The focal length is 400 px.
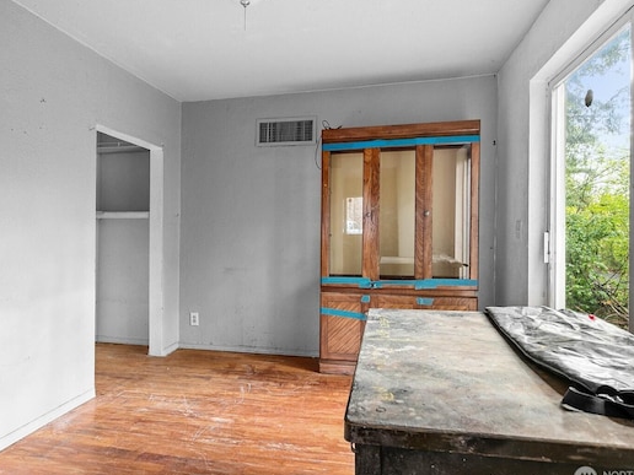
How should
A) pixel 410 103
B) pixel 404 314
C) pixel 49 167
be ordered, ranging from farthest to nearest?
pixel 410 103 > pixel 49 167 > pixel 404 314

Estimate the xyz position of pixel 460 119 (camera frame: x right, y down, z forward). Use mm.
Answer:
(1239, -1029, 3586)

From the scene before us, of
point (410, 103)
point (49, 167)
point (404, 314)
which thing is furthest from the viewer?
point (410, 103)

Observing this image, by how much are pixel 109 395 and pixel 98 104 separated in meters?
2.13

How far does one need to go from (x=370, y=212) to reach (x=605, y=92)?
66.7 inches

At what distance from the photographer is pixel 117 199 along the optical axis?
14.0 ft

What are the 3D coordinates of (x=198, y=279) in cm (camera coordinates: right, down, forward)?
(-121, 42, 404)

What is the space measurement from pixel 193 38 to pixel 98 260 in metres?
2.69

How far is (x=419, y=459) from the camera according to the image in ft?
2.84

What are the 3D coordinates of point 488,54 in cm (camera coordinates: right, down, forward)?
(128, -138, 310)

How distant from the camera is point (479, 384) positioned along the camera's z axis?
1.09 metres

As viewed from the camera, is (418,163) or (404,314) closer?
(404,314)

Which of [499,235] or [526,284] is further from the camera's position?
[499,235]

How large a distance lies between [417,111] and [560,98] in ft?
4.20

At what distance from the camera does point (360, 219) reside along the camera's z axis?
339cm

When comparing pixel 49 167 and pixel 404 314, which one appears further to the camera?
pixel 49 167

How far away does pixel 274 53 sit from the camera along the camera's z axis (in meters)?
2.98

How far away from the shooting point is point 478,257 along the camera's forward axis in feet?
11.0

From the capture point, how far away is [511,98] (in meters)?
3.08

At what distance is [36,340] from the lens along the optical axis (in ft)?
7.72

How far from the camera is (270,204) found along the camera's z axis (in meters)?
3.89

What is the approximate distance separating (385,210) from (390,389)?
2.43m

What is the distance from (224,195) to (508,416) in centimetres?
345
